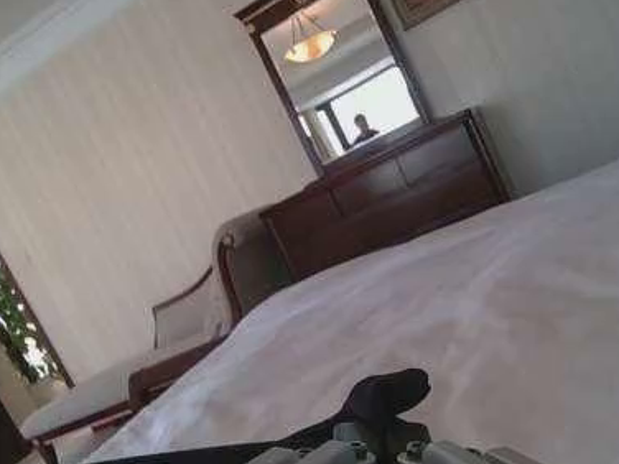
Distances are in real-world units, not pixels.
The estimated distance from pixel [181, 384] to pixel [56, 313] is 12 ft.
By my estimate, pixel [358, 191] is 10 ft from the camera.
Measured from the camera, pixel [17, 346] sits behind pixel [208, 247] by 3 ft.
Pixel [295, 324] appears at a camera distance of 4 ft.
